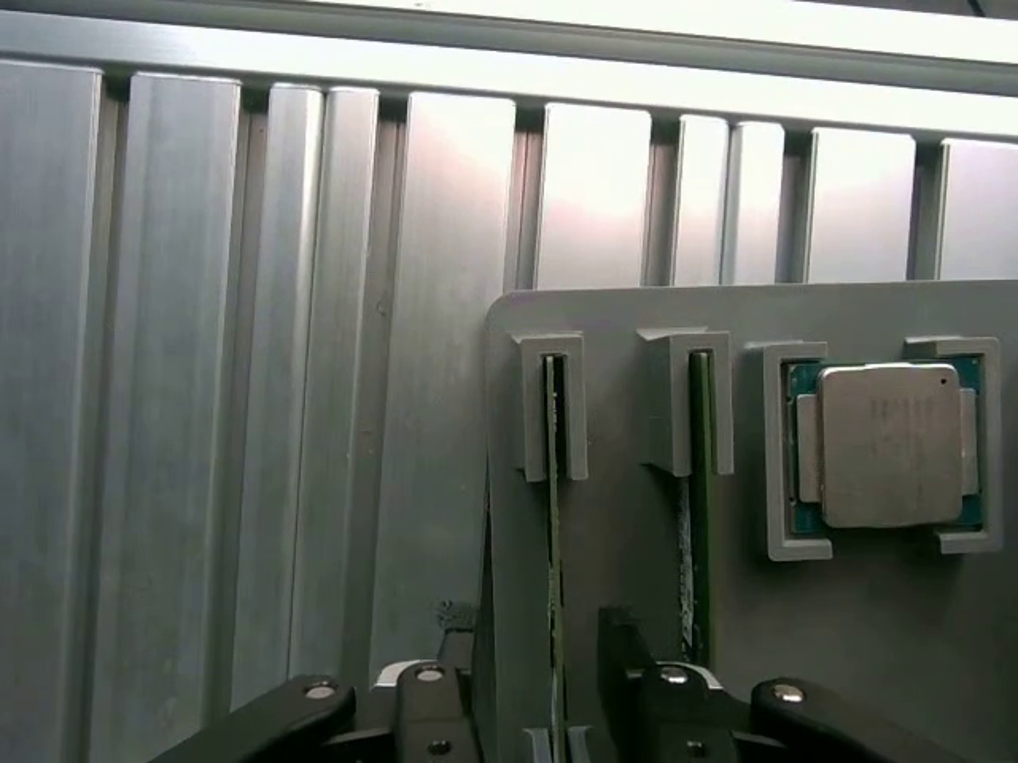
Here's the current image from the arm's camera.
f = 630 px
Tell me the width of the square silver processor in the real world.
38 millimetres
